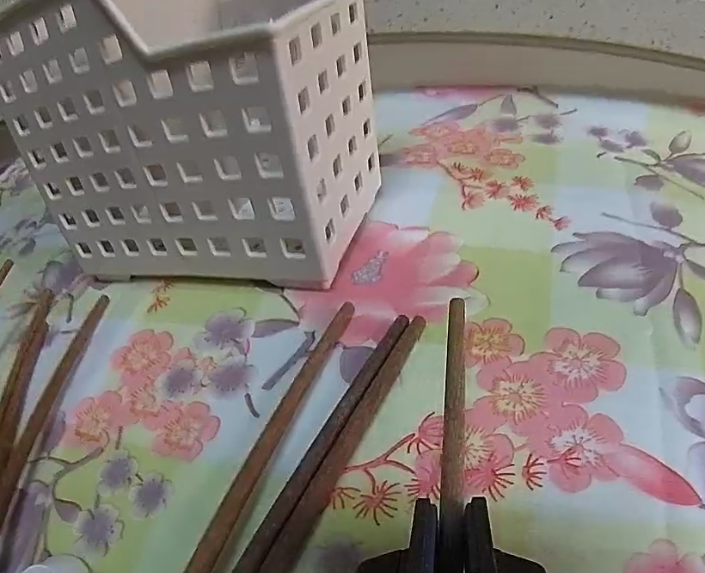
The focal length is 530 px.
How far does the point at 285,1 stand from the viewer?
0.207 meters

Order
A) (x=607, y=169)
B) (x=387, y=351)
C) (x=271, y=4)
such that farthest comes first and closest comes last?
1. (x=607, y=169)
2. (x=271, y=4)
3. (x=387, y=351)

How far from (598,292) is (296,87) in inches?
5.25

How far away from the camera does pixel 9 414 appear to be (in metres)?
0.196

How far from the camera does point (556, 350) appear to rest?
17.1 centimetres

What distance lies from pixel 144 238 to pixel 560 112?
251mm

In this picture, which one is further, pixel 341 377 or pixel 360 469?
pixel 341 377

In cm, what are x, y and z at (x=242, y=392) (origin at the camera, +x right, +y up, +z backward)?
(-3.9, -3.6, -18.3)

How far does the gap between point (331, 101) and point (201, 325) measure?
102 mm

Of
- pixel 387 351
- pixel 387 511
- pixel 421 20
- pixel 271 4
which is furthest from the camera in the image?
pixel 421 20

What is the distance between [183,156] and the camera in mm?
185

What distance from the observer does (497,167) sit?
269 millimetres

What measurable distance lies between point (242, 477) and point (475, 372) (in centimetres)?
8.3

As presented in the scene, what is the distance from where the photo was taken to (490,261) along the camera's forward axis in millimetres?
212

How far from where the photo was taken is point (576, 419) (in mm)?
149

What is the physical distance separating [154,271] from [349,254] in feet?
0.301

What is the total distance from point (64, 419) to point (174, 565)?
89mm

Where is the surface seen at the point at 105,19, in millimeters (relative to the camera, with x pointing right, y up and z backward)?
(-86, 93, -150)

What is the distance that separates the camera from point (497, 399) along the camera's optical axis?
0.161m

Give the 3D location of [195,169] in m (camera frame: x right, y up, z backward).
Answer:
(-0.059, 0.045, -0.188)

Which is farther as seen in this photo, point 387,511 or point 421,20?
point 421,20

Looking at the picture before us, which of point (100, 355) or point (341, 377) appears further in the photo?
point (100, 355)

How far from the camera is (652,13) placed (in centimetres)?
23.6
